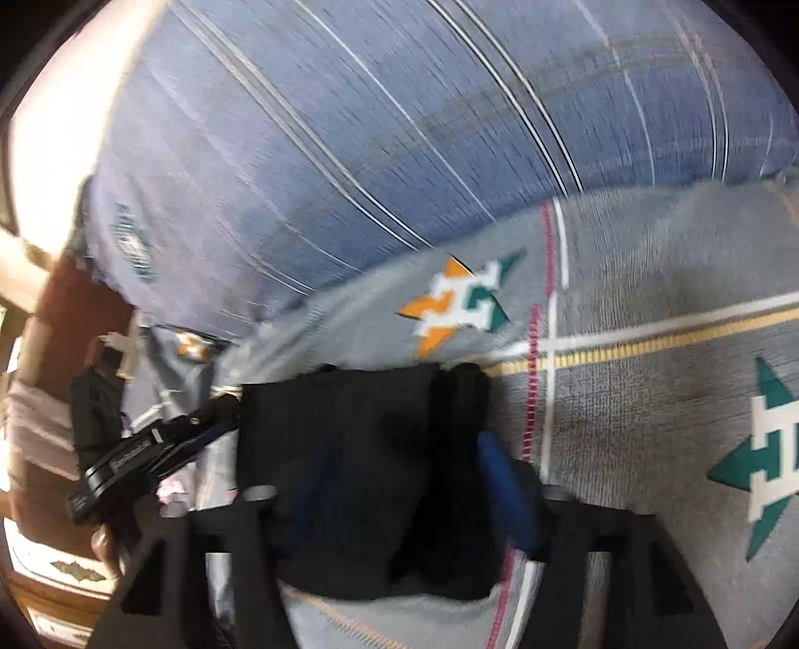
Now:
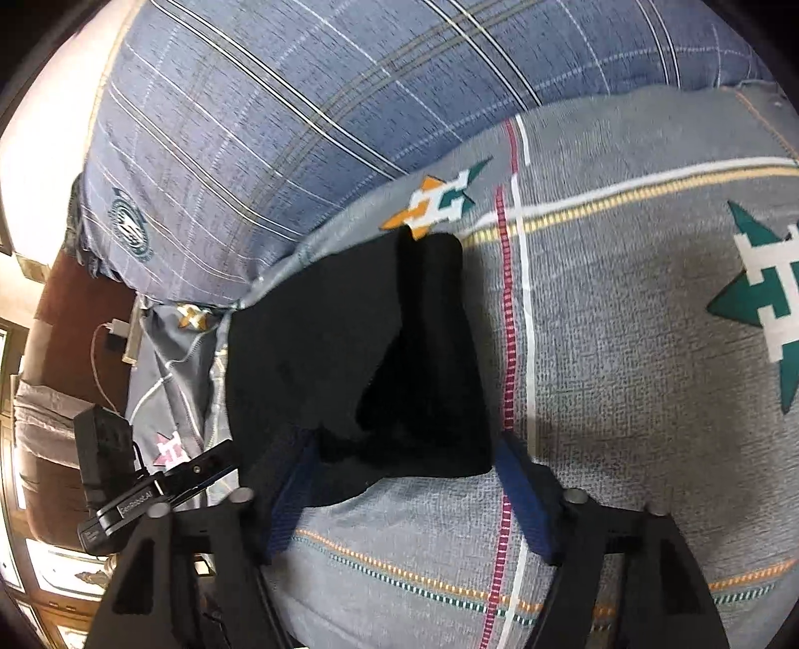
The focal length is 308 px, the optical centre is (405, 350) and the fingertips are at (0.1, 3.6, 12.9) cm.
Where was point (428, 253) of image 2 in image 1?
[457, 393]
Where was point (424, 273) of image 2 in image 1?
[453, 419]
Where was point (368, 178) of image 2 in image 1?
[389, 246]
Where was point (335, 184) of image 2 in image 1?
[352, 247]
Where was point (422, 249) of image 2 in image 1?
[453, 389]
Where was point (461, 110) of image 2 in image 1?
[497, 187]
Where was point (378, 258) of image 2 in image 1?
[409, 394]
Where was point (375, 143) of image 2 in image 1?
[400, 210]
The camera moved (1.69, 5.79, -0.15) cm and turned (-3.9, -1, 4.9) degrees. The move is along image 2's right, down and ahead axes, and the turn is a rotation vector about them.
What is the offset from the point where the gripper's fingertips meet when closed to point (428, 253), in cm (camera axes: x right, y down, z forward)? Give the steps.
In image 1: (457, 393)
Lens distortion: small
Without the rotation = (457, 393) rotated by (3.9, 1, -4.9) degrees = (465, 367)
Disparity in y = 367 - 253 = 114 px
Pixels from centre = 367 - 350 = 17 px
Depth = (focal length × move down - pixels from centre × move ahead) / disparity = (308 × 5.79 - 17 × (-0.15)) / 114 = (1783.32 - (-2.55)) / 114 = 1785.87 / 114 = 15.7 cm
Right of the camera ≈ 1.2 cm
Down from the camera ≈ -5.1 cm
From the fingertips = (right, down, depth) - fingertips = (1.2, -5.1, 15.7) - (0.1, 3.6, 12.9) = (1.1, -8.7, 2.8) cm
Between the fingers? no
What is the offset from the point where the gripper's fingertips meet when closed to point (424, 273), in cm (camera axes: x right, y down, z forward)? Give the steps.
In image 1: (453, 419)
Lens distortion: small
Without the rotation = (453, 419) rotated by (3.9, 1, -4.9) degrees = (463, 393)
Disparity in y = 393 - 273 = 120 px
Pixels from centre = 393 - 350 = 43 px
Depth = (focal length × move down - pixels from centre × move ahead) / disparity = (308 × 5.79 - 43 × (-0.15)) / 120 = (1783.32 - (-6.45)) / 120 = 1789.77 / 120 = 14.9 cm
Right of the camera = (x - centre x) × depth / focal length = (424 - 405) × 14.9 / 308 = 0.9 cm
Down from the camera = (y - centre y) × depth / focal length = (273 - 350) × 14.9 / 308 = -3.7 cm
From the fingertips = (right, down, depth) - fingertips = (0.9, -3.7, 14.9) - (0.1, 3.6, 12.9) = (0.8, -7.3, 2.0) cm
Between the fingers? no
